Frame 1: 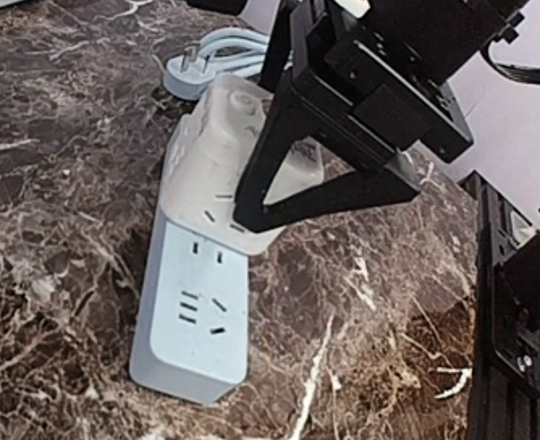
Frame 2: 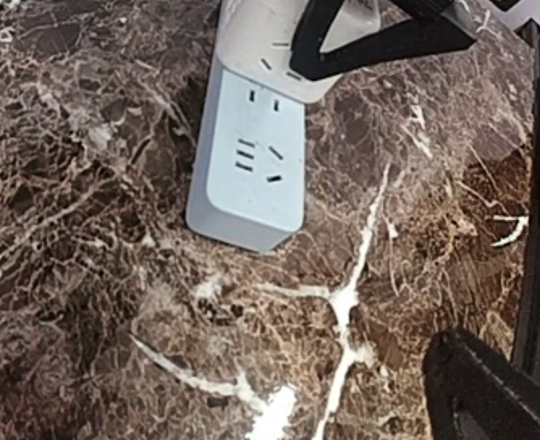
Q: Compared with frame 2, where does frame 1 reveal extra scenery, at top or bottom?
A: top
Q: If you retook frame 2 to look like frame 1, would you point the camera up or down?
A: up
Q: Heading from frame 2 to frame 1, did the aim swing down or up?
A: up
